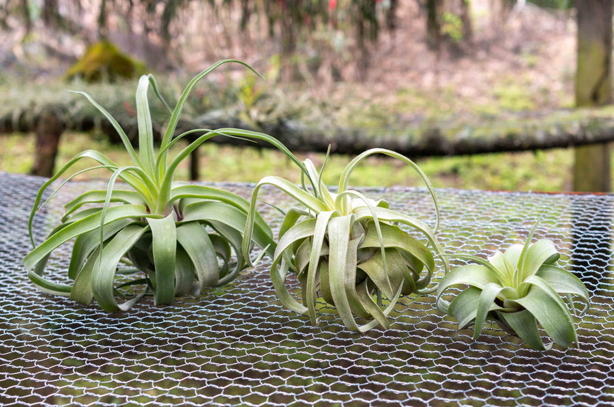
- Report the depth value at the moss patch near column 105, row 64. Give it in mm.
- 3372 mm
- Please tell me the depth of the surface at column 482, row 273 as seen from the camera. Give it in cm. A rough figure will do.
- 146 cm
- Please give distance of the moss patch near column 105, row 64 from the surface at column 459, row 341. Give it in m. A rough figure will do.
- 2.37 m
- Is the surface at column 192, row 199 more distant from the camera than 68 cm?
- yes
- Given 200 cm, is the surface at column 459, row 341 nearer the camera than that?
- yes
